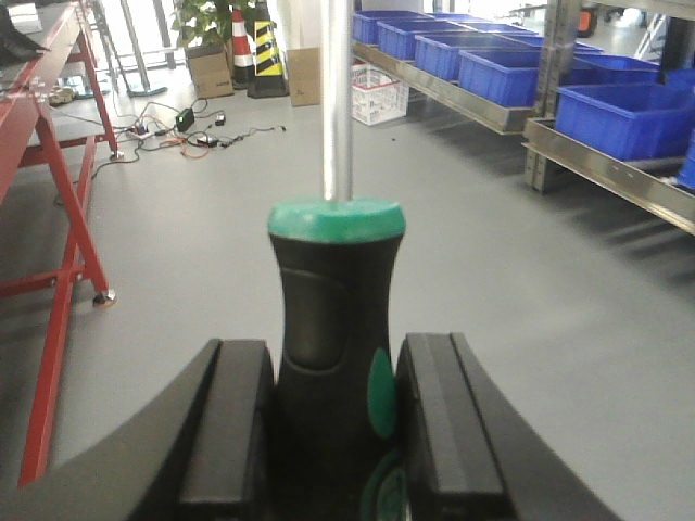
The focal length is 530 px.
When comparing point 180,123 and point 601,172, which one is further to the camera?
point 180,123

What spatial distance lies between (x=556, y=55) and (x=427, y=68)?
2.672 feet

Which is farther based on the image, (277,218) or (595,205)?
(595,205)

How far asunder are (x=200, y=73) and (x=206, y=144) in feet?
3.015

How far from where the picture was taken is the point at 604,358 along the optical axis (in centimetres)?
150.8

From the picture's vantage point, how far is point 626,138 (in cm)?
169.3

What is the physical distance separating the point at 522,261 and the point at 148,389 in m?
1.303

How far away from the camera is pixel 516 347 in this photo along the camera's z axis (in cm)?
156.4

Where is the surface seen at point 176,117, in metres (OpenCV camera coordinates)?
(-0.986, -0.731, 3.313)

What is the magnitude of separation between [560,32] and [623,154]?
54.1 centimetres

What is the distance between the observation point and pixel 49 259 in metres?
2.130

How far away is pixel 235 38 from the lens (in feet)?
12.809

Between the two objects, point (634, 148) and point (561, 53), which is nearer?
point (634, 148)

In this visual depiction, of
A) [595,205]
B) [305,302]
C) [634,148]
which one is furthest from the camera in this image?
[595,205]

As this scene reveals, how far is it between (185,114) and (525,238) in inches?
87.44

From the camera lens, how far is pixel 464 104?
241.3 cm

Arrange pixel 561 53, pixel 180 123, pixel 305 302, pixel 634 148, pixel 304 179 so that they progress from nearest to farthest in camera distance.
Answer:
pixel 305 302 < pixel 634 148 < pixel 561 53 < pixel 304 179 < pixel 180 123

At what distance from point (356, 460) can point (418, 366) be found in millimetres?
20

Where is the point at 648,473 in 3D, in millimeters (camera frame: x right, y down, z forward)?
(693, 529, 1206)

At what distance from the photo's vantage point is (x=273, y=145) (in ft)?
9.869

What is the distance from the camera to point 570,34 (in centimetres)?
194.8

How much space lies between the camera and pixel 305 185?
2553mm

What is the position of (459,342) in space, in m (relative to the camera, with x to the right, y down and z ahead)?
(0.025, 0.021, 0.109)
